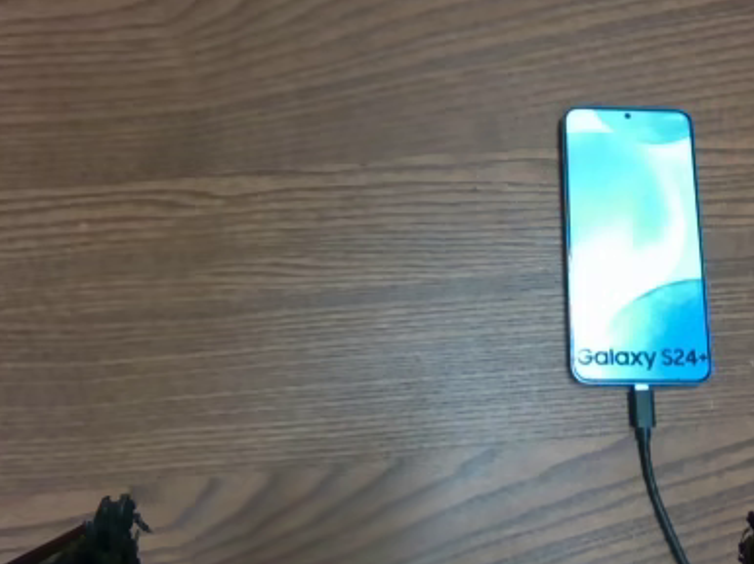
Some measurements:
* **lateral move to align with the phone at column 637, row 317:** 0.102 m right
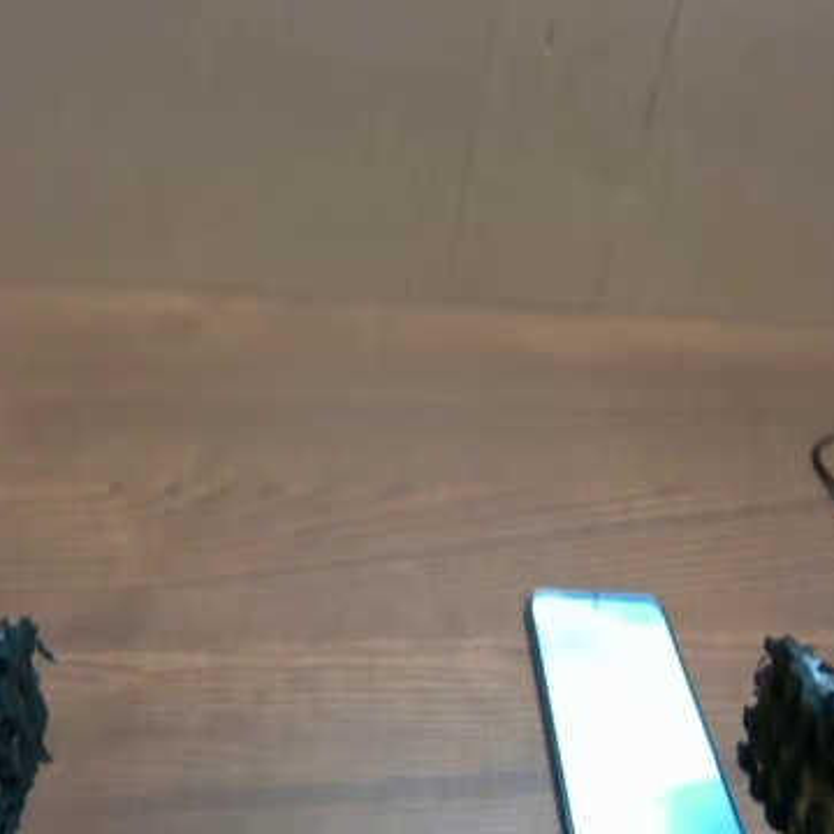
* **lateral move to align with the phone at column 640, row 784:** 0.102 m right
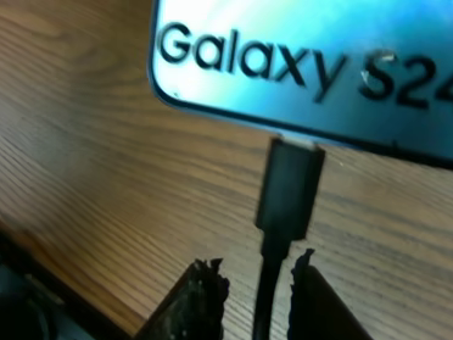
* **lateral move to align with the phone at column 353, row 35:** 0.018 m right
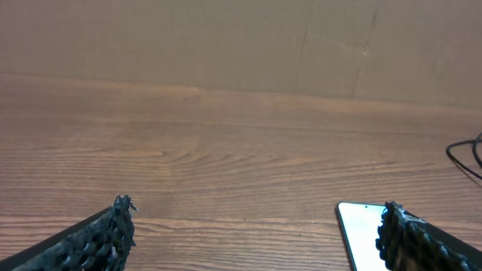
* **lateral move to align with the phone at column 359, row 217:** 0.120 m right
